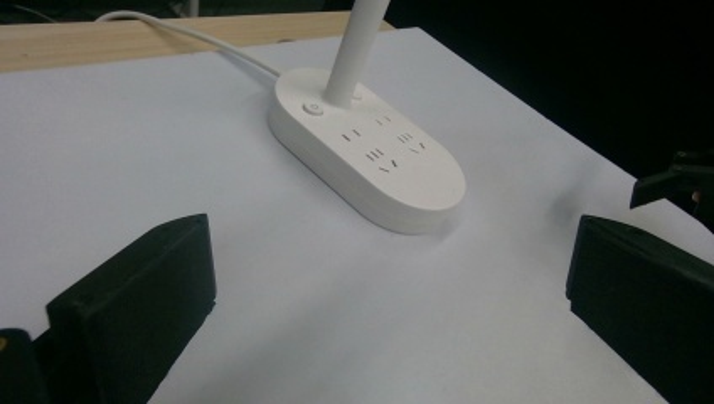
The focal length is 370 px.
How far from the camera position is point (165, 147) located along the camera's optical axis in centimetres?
24.8

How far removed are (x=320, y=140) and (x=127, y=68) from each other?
6.67 inches

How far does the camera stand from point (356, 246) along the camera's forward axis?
24.8 cm

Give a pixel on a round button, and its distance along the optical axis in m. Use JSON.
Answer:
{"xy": [312, 106], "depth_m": 0.281}

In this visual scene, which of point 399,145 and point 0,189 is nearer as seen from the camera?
point 0,189

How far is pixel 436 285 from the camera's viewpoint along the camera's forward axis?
0.824 ft

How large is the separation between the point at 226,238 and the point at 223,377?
0.260 feet

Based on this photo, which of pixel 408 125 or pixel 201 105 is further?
pixel 408 125

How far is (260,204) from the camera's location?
0.799 feet

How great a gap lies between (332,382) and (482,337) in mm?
107

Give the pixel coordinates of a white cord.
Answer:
(189, 32)

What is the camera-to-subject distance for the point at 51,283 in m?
0.170

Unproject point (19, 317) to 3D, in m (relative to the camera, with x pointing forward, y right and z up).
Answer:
(0.158, -0.147, -0.050)

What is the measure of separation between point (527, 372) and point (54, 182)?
0.304 m

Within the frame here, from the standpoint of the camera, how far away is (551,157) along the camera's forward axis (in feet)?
1.465

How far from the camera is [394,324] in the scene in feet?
0.720

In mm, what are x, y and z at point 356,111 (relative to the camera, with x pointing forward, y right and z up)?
(302, -1, 75)

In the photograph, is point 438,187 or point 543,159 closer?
point 438,187

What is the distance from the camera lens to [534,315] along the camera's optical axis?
26.5cm
